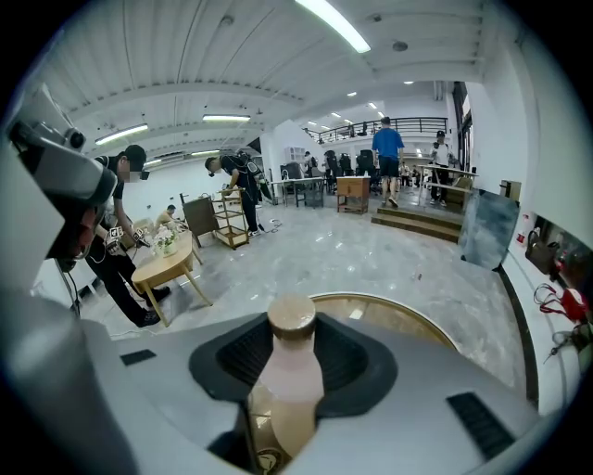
the grey marble floor at (x=371, y=250) z-depth: 1.48 m.
direct distance the point at (x=380, y=196)–the grey marble floor at (x=371, y=250): 2.29 m.
camera distance difference the point at (x=369, y=280) vs the point at (x=221, y=314): 0.18 m.
which nearer the point at (x=368, y=258) vs the point at (x=380, y=196): The point at (x=368, y=258).
